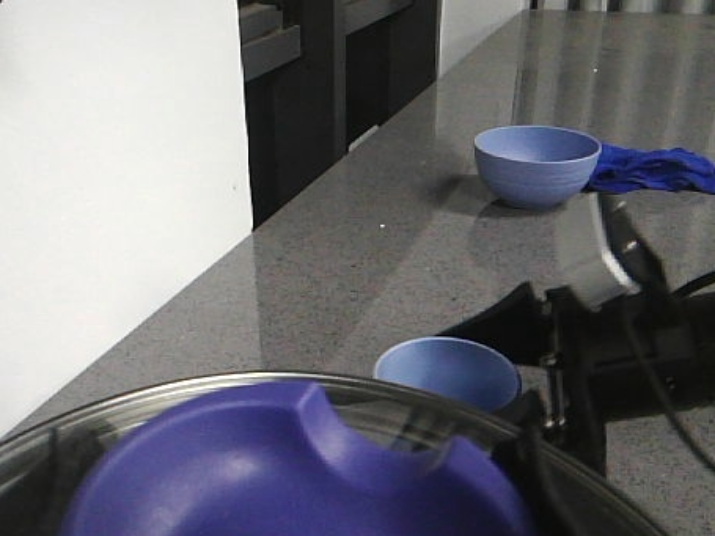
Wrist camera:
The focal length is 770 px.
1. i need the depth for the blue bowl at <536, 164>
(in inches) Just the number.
35.1
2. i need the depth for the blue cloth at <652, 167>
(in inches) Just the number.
40.1
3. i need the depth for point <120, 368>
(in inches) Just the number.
24.7
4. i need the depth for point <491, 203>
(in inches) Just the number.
38.3
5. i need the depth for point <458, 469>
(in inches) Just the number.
3.6
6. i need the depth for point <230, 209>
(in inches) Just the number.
33.1
